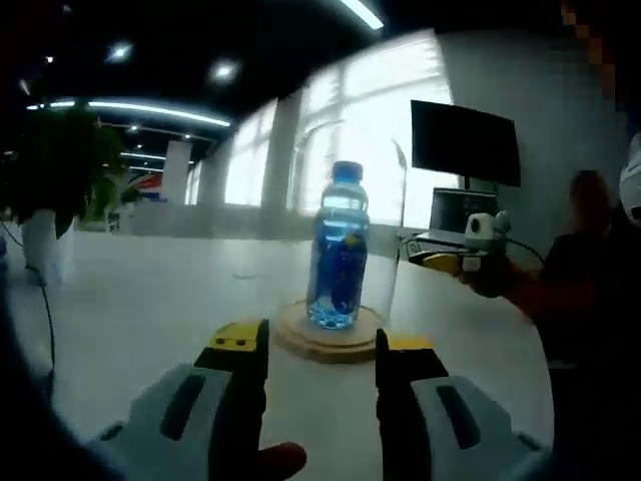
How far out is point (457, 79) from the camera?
3.309 ft

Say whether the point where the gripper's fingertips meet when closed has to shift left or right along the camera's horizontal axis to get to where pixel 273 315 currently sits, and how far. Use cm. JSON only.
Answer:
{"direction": "left", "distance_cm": 7.7}

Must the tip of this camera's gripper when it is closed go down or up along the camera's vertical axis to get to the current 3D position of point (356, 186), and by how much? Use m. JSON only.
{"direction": "up", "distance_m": 0.107}

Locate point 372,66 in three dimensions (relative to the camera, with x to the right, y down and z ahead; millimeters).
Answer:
(433, -1583, 1495)

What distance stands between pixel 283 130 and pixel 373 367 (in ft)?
8.508

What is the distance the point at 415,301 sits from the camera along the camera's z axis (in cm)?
41.9

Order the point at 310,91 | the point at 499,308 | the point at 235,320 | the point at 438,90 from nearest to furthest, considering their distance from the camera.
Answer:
the point at 235,320 < the point at 499,308 < the point at 438,90 < the point at 310,91

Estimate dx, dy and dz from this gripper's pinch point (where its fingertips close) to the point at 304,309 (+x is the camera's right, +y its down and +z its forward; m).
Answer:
(-0.029, 0.060, 0.178)

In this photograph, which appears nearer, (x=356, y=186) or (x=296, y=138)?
(x=356, y=186)

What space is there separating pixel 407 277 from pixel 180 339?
0.646 metres

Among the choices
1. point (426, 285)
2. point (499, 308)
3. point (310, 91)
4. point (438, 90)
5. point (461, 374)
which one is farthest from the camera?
point (310, 91)

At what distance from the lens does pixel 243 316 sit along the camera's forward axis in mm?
281

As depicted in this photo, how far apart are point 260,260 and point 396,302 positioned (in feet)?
1.543

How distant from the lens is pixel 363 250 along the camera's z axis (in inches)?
9.71

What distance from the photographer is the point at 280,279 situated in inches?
19.80

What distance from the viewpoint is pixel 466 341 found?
233 millimetres

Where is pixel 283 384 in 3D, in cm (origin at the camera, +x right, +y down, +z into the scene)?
(-3.9, 13.7, 15.6)

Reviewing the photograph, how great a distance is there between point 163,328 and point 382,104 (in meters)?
1.863

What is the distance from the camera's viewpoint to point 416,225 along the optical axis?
131.3 centimetres

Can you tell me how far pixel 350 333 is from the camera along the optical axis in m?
0.243

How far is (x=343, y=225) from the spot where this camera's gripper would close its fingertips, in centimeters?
12.9

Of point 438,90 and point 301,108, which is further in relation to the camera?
point 301,108

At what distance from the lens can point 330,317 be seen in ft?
0.816

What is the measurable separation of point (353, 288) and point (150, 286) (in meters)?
0.368

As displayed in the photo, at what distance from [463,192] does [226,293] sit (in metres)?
1.067

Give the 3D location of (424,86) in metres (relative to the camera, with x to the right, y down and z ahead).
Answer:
(0.753, -1.138, 1.203)

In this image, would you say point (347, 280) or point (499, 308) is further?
point (499, 308)
